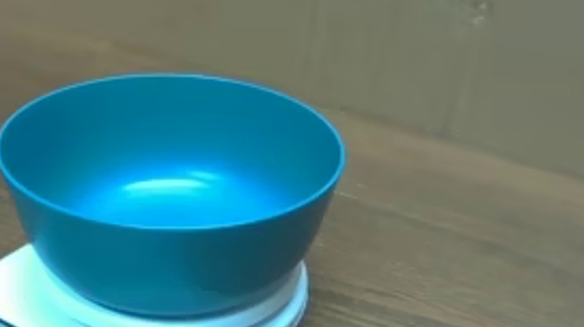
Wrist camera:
Operator: Is the 7 cm finger gap wide enough to fit the blue bowl at (172, 167)?
a) Yes
b) No
Robot: b)
Operator: Give the horizontal direction the blue bowl at (172, 167) has to move in to be centred in the image.
a) right
b) left
Robot: a)
